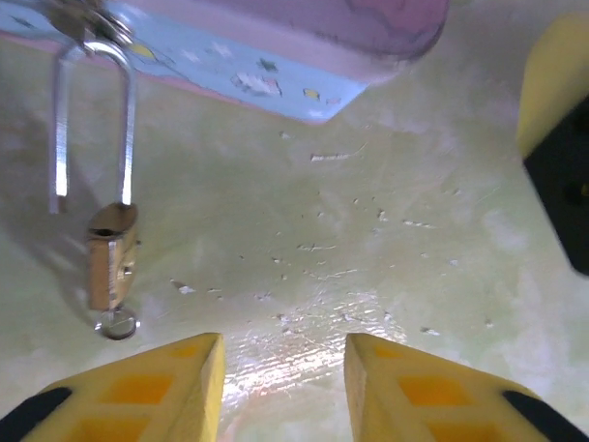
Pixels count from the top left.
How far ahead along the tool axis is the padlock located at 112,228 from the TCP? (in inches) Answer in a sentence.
Moving straight along its axis, the tool tip reaches the level of the padlock located at 112,228 after 1.2 in.
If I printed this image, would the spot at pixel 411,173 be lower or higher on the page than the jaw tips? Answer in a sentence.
The spot at pixel 411,173 is higher in the image.
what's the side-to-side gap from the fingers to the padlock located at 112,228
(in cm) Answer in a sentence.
The left/right gap between the gripper fingers and the padlock located at 112,228 measures 5.4 cm to the left.
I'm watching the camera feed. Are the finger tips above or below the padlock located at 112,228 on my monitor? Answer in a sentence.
In the shot, the finger tips are below the padlock located at 112,228.
